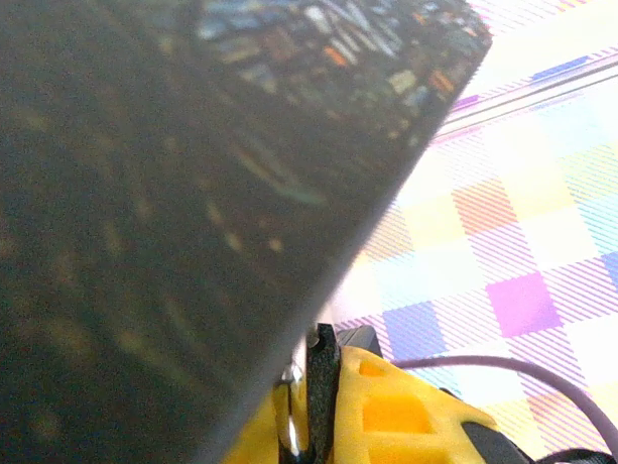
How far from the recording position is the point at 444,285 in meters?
0.692

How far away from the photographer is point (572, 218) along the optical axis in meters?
0.661

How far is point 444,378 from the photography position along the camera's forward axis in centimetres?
65.0

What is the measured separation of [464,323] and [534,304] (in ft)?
0.373

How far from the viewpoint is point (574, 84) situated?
675 millimetres

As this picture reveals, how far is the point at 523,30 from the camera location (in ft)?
1.904

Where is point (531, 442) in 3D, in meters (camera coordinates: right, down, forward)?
(0.332, 0.314, 0.591)

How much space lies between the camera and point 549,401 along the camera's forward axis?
59.9 centimetres

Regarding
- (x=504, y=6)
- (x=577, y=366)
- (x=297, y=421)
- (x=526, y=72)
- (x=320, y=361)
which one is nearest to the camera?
(x=297, y=421)

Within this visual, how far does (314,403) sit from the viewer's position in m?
0.069

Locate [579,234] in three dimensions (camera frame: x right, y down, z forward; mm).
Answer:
(443, 4, 651)

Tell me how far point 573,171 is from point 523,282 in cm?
21.3

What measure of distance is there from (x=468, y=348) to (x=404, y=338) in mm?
102

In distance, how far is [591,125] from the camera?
69.3 centimetres

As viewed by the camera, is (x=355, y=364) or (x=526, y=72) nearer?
(x=355, y=364)

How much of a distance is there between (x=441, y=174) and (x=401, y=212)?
0.340 feet

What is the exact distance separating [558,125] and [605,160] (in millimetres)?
98

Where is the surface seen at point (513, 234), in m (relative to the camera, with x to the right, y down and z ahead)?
(0.351, 0.004, 0.682)

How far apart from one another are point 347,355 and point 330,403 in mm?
17

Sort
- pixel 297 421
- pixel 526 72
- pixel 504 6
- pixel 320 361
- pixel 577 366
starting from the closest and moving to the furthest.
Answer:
pixel 297 421, pixel 320 361, pixel 504 6, pixel 577 366, pixel 526 72

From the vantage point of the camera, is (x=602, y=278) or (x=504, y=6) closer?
(x=504, y=6)

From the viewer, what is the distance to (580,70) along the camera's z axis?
2.170ft

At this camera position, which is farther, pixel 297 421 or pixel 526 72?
pixel 526 72
